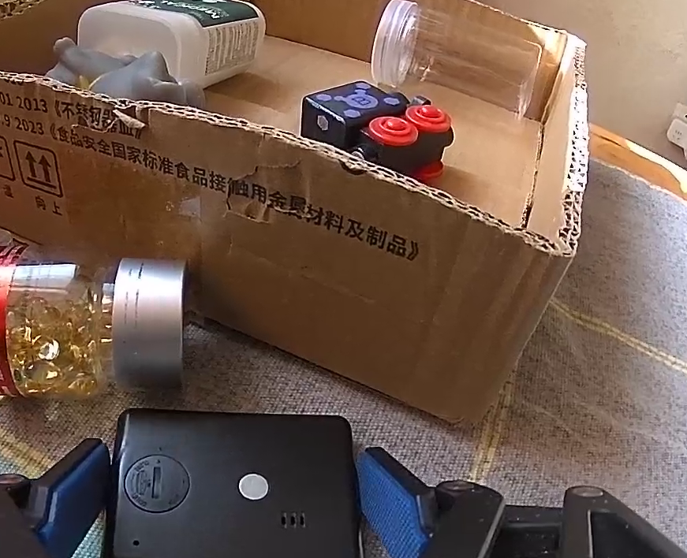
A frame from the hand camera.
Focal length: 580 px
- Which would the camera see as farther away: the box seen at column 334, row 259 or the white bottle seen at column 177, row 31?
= white bottle
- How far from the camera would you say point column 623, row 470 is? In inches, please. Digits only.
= 7.3
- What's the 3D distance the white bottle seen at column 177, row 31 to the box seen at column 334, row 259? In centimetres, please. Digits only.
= 15.0
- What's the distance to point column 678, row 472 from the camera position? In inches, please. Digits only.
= 7.4
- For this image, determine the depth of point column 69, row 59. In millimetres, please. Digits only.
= 209
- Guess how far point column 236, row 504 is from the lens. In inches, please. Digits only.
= 5.0
